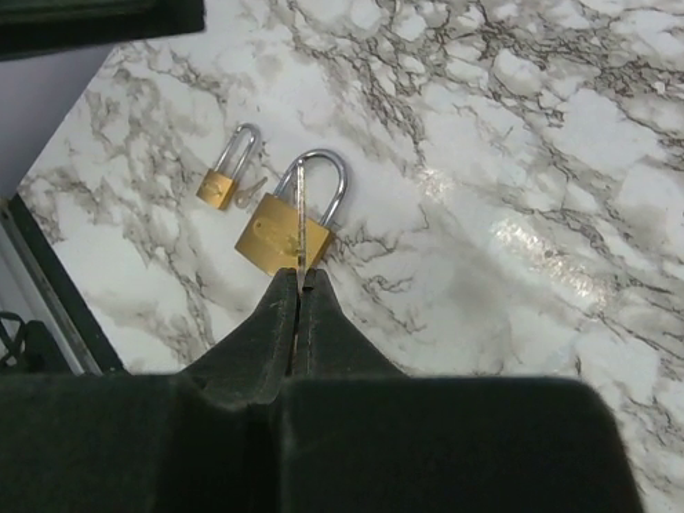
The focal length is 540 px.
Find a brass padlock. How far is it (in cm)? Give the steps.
Location: (217, 189)
Edges: (209, 202), (252, 124)
Size in the image = sqrt((252 - 209)**2 + (202 - 124)**2) = 89 px
Real size ~ 7.5 cm
Depth = focal length * real size / size in the image = 540 * 7.5 / 89 = 45.5 cm
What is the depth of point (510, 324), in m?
0.320
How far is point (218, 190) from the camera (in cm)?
43.8
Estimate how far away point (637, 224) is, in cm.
30.1
